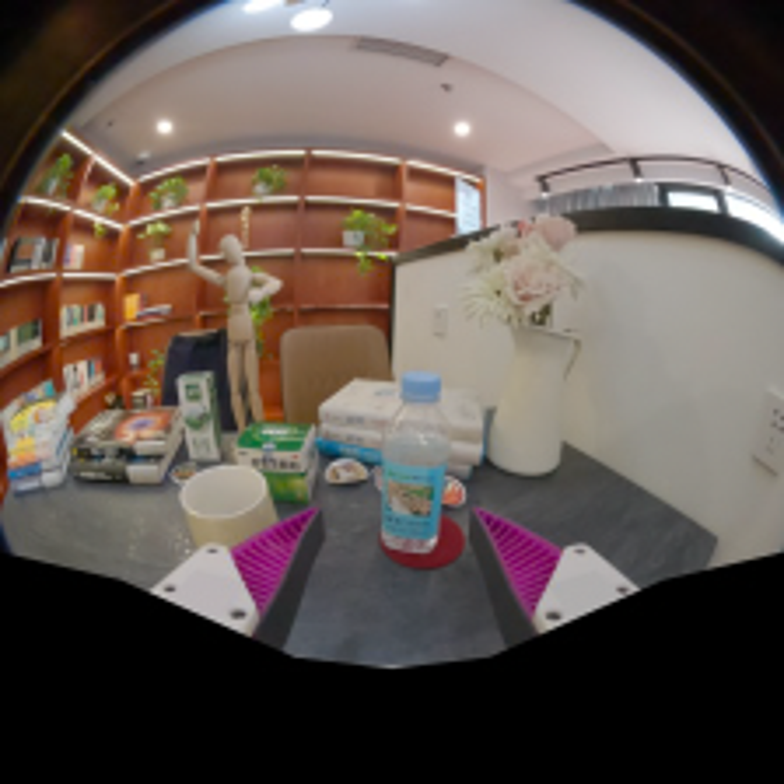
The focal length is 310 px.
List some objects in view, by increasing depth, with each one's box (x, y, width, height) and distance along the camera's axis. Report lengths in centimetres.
1. plastic water bottle: [382, 371, 70, 182]; 23.0 cm
2. white cup: [178, 466, 98, 80]; 25.2 cm
3. red round coaster: [378, 514, 88, 56]; 28.3 cm
4. green white carton: [234, 424, 84, 80]; 31.3 cm
5. wooden mannequin figure: [189, 220, 95, 214]; 35.6 cm
6. green white carton: [178, 371, 42, 91]; 37.3 cm
7. white flower vase: [486, 326, 95, 150]; 39.1 cm
8. seashell: [326, 458, 42, 25]; 41.1 cm
9. beige chair: [280, 326, 112, 98]; 102.1 cm
10. green potted plant: [252, 164, 35, 32]; 177.8 cm
11. green potted plant: [144, 350, 20, 56]; 193.7 cm
12. green potted plant: [343, 210, 53, 63]; 209.8 cm
13. white flower vase: [343, 231, 21, 17]; 210.1 cm

